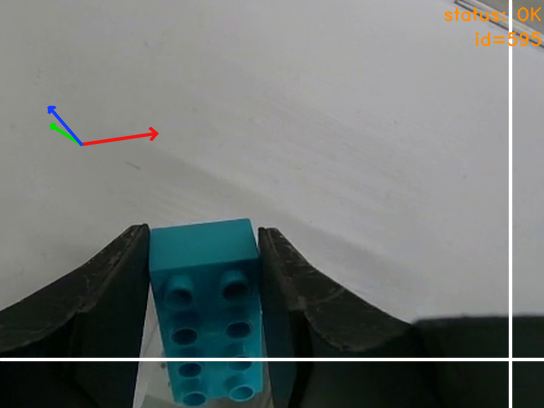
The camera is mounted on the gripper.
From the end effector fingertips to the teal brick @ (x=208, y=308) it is 0.8 inches.
